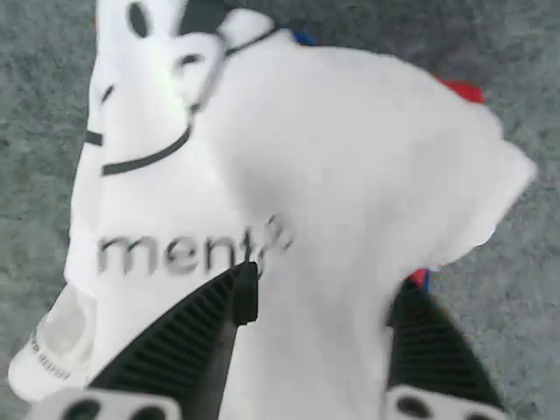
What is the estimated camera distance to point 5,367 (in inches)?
8.26

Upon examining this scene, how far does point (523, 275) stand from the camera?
212 millimetres

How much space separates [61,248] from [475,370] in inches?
7.39

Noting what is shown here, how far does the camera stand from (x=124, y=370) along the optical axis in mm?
82

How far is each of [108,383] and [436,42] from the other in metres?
0.182

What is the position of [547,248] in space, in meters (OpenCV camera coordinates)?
(0.137, 0.020, 0.209)

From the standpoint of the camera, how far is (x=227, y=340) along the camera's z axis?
0.104 m

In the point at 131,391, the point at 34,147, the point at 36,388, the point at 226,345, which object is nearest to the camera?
the point at 131,391

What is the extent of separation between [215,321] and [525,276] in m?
0.183

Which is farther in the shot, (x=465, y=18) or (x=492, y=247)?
(x=492, y=247)

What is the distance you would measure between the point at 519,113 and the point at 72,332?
22.2 cm

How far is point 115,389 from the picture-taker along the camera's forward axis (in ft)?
0.256

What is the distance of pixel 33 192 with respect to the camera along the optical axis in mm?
187

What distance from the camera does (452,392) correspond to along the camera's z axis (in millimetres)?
80

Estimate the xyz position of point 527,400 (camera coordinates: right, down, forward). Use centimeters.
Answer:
(14.2, 11.3, 23.4)

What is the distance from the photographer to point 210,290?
11.3 centimetres

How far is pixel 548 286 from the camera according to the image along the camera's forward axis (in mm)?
215

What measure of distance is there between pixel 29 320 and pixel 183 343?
157 mm

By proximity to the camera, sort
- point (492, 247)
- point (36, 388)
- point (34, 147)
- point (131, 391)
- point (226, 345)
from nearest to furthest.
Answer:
point (131, 391), point (226, 345), point (36, 388), point (34, 147), point (492, 247)

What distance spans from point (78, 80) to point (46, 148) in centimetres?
3.5

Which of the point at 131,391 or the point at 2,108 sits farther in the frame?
the point at 2,108

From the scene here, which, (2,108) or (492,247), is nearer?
(2,108)

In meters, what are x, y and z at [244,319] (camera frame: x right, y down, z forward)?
(-0.013, 0.033, 0.118)
